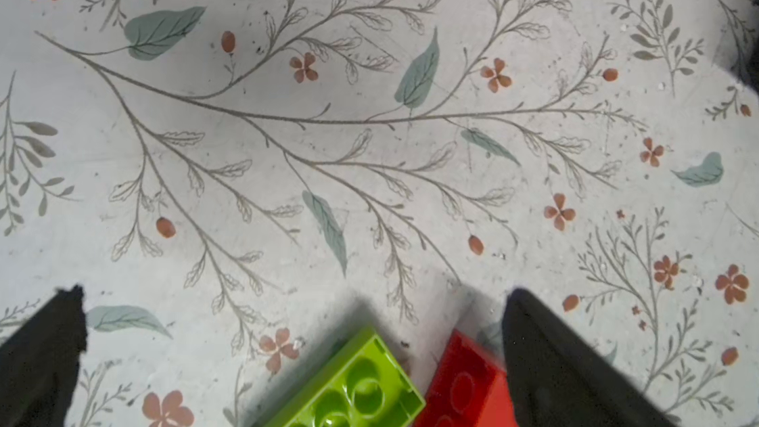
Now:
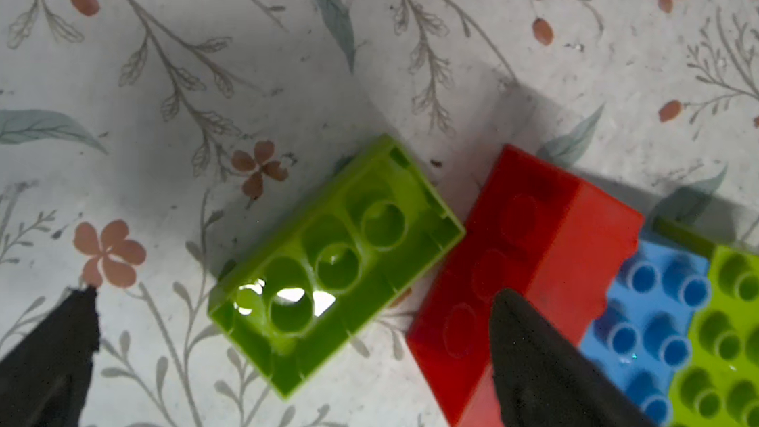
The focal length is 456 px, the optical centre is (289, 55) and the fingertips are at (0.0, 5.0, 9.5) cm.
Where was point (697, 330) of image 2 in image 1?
out of view
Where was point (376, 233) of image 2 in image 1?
[362, 404]
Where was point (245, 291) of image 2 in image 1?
out of view
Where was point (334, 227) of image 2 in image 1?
[333, 399]
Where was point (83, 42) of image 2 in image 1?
[162, 256]
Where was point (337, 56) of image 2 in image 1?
[334, 264]
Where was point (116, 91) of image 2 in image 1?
[181, 291]
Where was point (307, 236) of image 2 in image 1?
[314, 406]
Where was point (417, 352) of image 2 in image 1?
out of view
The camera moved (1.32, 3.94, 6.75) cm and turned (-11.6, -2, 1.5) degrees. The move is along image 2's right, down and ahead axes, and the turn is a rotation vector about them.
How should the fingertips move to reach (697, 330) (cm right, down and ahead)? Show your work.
Match in image 1: out of view, so can't triangulate
Estimated depth ≈ 12.6 cm
Right of the camera ≈ 11.3 cm
Down from the camera ≈ 7.1 cm
From the fingertips = (right, down, depth) - fingertips = (11.3, 7.1, 12.6) - (0.0, 5.0, 9.5) = (11.3, 2.1, 3.1) cm
Between the fingers? no
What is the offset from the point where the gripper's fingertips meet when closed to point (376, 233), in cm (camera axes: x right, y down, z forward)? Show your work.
Match in image 1: (362, 404)
Lens distortion: small, but non-square pixels can throw off triangulation
Estimated depth ≈ 12.1 cm
Right of the camera ≈ 2.3 cm
Down from the camera ≈ 4.4 cm
From the fingertips = (right, down, depth) - fingertips = (2.3, 4.4, 12.1) - (0.0, 5.0, 9.5) = (2.3, -0.6, 2.6) cm
Between the fingers? no
